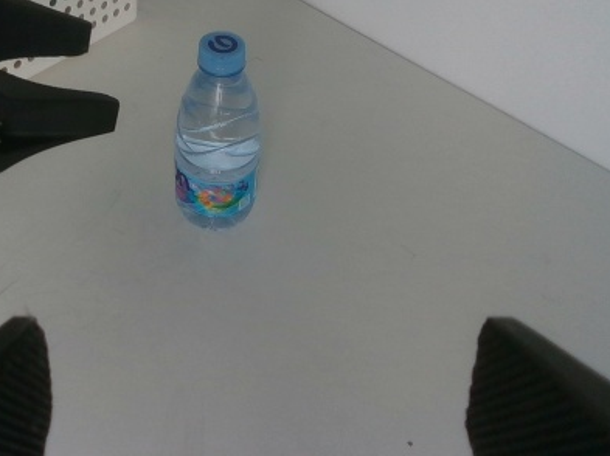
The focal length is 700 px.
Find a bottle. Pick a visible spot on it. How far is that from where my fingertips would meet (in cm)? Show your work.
Where the fingertips would meet: pixel (259, 369), depth: about 11.9 cm
Bottle: pixel (219, 132), depth: about 47.0 cm
Ahead = object depth - fingertip depth = 47.0 - 11.9 = 35.1 cm
Right of the fingertips: about -0.5 cm
Down from the fingertips: about -6.4 cm
Total distance = sqrt(ahead^2 + right^2 + down^2) = sqrt(35.1^2 + (-0.5)^2 + (-6.4)^2) = 35.7 cm
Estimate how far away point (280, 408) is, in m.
0.457
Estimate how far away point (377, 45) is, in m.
0.750
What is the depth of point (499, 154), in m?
0.638
